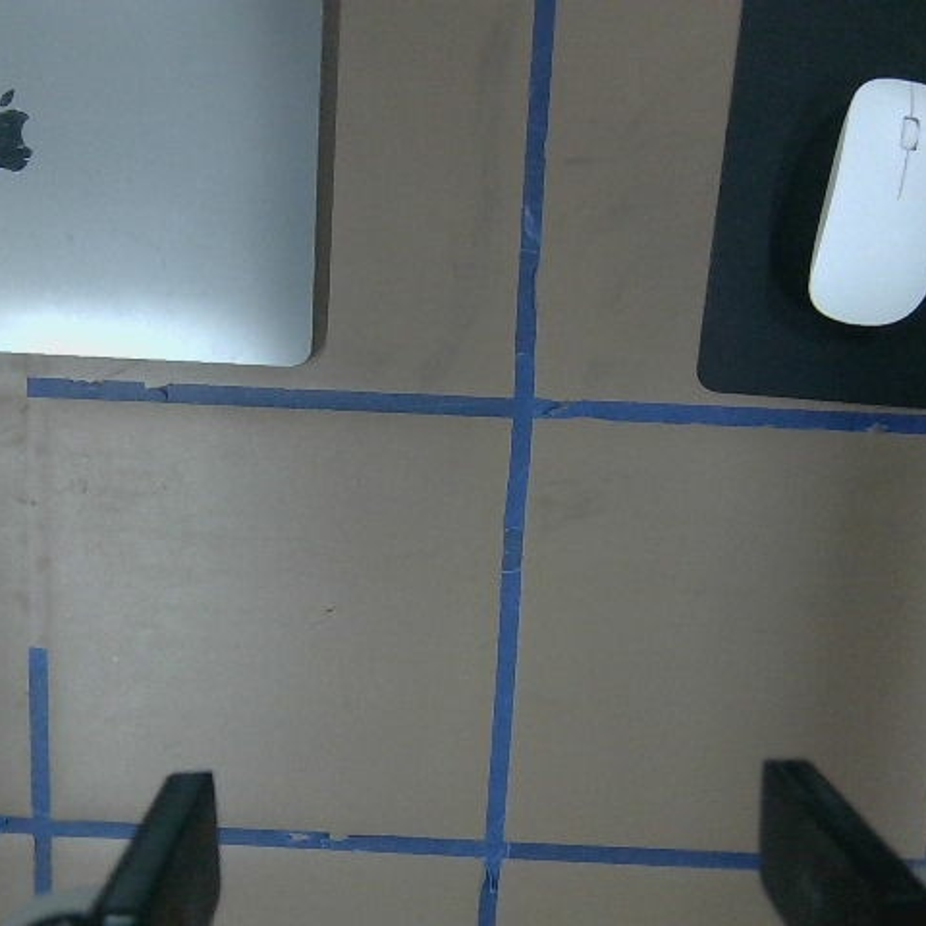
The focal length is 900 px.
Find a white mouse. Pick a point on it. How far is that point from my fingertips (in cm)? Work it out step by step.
Where the fingertips would meet: pixel (482, 786), depth ≈ 16.0 cm
White mouse: pixel (896, 182), depth ≈ 40.7 cm
Forward = object depth - fingertip depth = 40.7 - 16.0 = 24.7 cm
Right of the fingertips ≈ 20.6 cm
Down from the fingertips ≈ -18.6 cm
Distance = sqrt(forward^2 + right^2 + down^2) = sqrt(24.7^2 + 20.6^2 + (-18.6)^2) = 37.2 cm
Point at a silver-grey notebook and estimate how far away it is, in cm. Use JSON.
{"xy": [80, 178], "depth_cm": 43.0}
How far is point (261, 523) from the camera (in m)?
0.46
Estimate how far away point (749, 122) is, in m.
0.43
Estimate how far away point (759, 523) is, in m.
0.46
